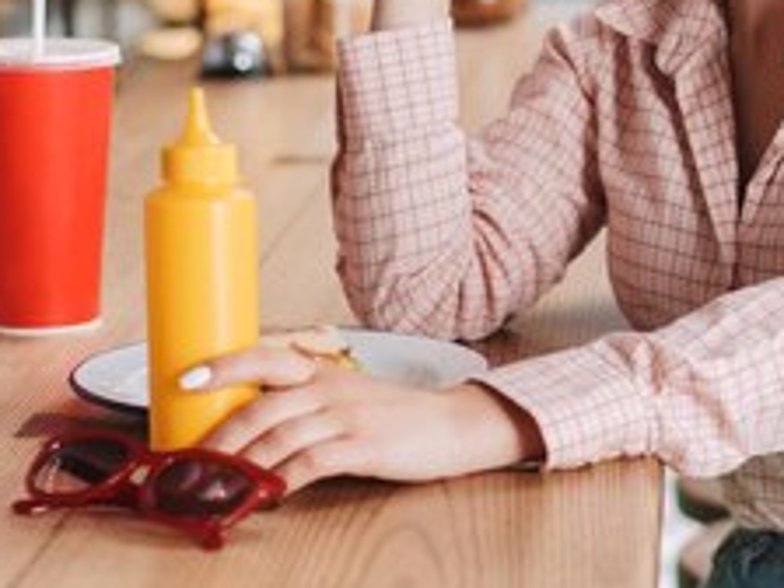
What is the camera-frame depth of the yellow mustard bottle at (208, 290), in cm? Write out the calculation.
Edge pixels: (197, 86), (195, 447)
Real span across the line of sight ≈ 18.7 cm
Span in the image = sqrt((197 - 195)^2 + (447 - 86)^2) = 361 px
Focal length ≈ 2670 px
Depth = focal length * real span / span in the image = 2670 * 18.7 / 361 = 138.3 cm
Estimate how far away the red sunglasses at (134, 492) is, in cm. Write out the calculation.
Edge pixels: (30, 463), (278, 506)
Real span across the line of sight ≈ 12.3 cm
Span in the image = sqrt((278 - 30)^2 + (506 - 463)^2) = 252 px
Depth = focal length * real span / span in the image = 2670 * 12.3 / 252 = 130.3 cm
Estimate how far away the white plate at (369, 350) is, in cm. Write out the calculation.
Edge pixels: (69, 389), (473, 349)
Real span across the line of sight ≈ 24.3 cm
Span in the image = sqrt((473 - 69)^2 + (389 - 349)^2) = 406 px
Depth = focal length * real span / span in the image = 2670 * 24.3 / 406 = 159.8 cm
